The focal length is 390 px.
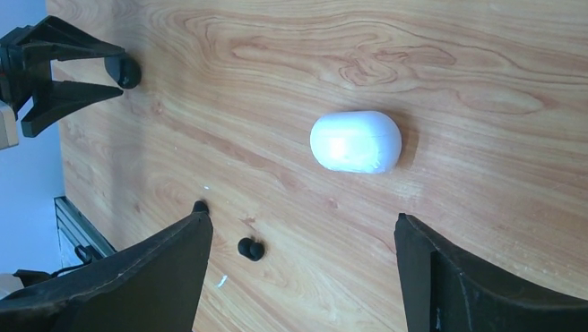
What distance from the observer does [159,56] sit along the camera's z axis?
450 mm

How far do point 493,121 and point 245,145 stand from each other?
0.220 m

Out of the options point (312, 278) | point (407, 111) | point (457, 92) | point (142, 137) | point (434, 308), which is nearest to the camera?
point (434, 308)

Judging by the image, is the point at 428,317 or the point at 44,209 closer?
the point at 428,317

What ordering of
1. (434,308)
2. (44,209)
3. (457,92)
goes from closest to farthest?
1. (434,308)
2. (457,92)
3. (44,209)

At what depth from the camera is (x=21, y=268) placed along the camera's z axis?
0.889m

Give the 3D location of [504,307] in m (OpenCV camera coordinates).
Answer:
(0.034, 0.023, 0.059)

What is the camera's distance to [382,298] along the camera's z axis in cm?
27.3

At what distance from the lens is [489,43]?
7.76 inches

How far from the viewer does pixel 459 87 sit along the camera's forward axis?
0.212 m

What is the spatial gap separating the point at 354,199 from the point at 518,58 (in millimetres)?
137

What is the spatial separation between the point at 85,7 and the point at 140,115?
212 mm

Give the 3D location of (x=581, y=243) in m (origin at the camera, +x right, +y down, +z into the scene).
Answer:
(0.142, 0.038, 0.180)

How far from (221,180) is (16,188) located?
0.675m

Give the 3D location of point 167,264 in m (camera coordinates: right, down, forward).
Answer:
(-0.035, 0.027, 0.106)

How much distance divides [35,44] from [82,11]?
240mm

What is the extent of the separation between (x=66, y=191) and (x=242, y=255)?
2.012ft

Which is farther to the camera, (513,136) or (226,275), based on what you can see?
(226,275)

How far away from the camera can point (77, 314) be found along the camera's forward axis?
0.068 m

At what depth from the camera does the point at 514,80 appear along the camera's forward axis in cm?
19.1

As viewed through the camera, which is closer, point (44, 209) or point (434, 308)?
point (434, 308)

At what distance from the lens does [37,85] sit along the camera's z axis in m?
0.434

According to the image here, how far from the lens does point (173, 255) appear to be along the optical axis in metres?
0.111
